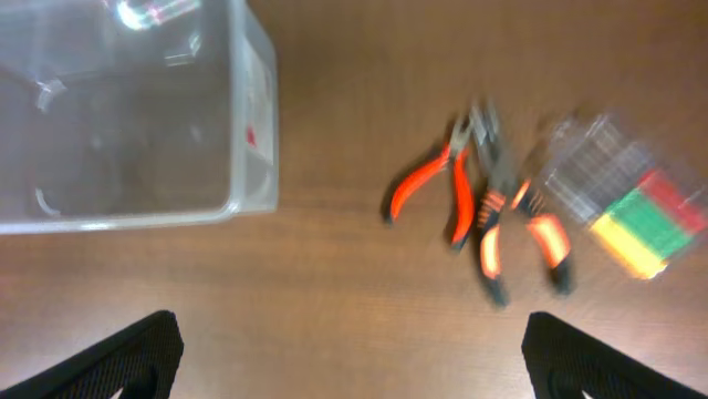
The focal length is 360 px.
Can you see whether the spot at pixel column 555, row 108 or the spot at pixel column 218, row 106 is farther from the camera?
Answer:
The spot at pixel column 218, row 106
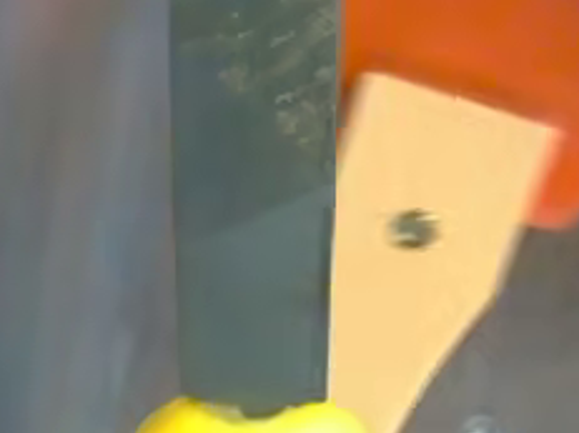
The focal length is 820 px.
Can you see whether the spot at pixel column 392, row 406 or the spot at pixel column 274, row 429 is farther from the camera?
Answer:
The spot at pixel column 392, row 406
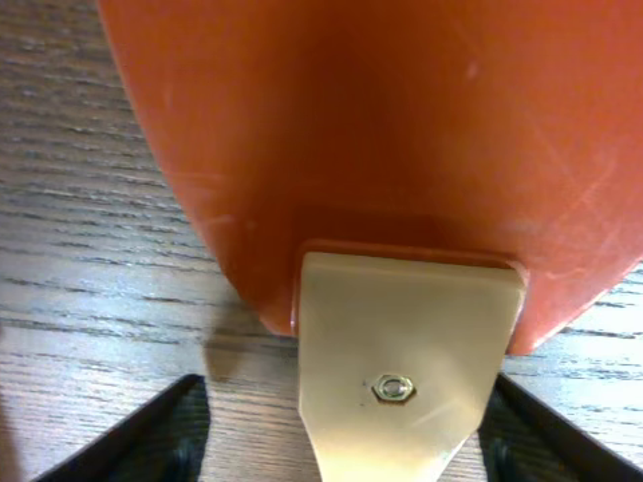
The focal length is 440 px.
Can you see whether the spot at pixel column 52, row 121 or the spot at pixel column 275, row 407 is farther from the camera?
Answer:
The spot at pixel column 275, row 407
